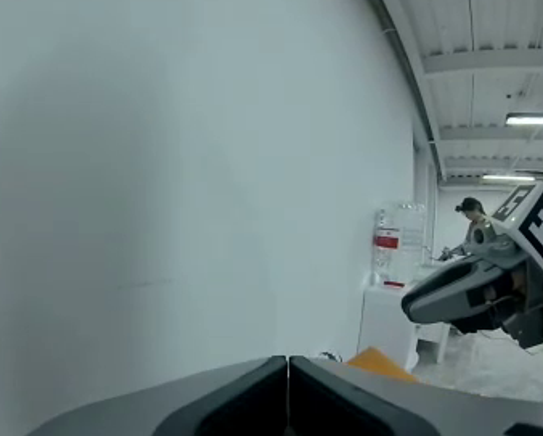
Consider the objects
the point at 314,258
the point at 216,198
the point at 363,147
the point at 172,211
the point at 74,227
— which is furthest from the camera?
the point at 363,147

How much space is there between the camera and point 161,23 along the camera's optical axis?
38.8 centimetres

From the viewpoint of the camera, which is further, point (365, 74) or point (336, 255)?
point (365, 74)

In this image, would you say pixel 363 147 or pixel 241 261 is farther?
pixel 363 147

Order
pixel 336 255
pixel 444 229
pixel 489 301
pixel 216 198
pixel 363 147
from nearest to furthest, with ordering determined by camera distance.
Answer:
pixel 489 301
pixel 216 198
pixel 336 255
pixel 363 147
pixel 444 229

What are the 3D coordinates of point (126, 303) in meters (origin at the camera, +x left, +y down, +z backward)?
(0.244, 0.138, -0.360)

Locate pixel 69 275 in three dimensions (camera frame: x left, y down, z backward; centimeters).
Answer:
(29.9, 8.0, -29.8)

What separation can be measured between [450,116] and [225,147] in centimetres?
380.7

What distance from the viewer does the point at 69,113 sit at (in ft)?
0.97

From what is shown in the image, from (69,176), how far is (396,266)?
1391 millimetres

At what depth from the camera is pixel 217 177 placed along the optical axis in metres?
0.51

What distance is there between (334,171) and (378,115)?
2.455ft

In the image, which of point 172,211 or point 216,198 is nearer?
point 172,211

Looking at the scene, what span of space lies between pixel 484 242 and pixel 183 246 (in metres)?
0.46

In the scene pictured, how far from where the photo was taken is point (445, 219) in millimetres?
4804

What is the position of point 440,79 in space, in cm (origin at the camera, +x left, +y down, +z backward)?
(-183.7, -156.5, -216.2)

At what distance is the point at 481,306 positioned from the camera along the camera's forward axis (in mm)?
170

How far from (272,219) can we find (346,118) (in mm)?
645

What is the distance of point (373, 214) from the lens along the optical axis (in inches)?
49.86

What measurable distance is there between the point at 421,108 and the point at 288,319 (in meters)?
3.25

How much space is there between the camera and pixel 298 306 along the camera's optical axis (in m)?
0.73

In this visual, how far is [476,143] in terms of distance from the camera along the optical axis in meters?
3.24

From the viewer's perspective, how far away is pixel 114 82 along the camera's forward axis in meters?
0.34
